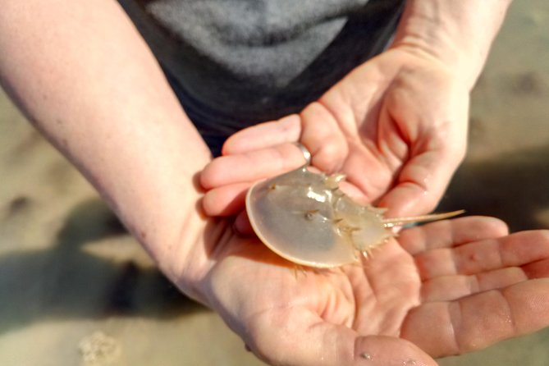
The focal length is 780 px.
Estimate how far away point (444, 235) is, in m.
0.458
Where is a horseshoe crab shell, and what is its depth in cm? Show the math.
Pixel: (318, 220)
Opposite edges: (246, 207), (461, 212)
Apparent size = √((461 − 246)² + (212 − 207)²) = 215 px
Physical size ≈ 12.0 cm
Distance from the camera = focal length × physical size / apparent size = 780 × 12.0 / 215 = 43.5 cm
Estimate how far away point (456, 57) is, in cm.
49.2
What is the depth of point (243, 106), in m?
0.551
